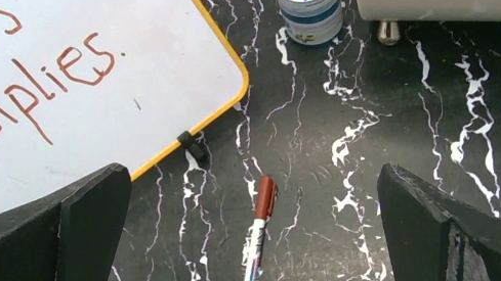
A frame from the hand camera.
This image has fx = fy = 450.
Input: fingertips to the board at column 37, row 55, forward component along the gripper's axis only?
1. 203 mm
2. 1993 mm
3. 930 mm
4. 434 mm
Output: 1. 203 mm
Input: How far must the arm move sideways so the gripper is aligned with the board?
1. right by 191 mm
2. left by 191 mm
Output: 2. left by 191 mm
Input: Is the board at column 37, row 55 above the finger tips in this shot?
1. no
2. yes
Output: 2. yes
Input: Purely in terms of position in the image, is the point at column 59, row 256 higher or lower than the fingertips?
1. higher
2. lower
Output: 2. lower
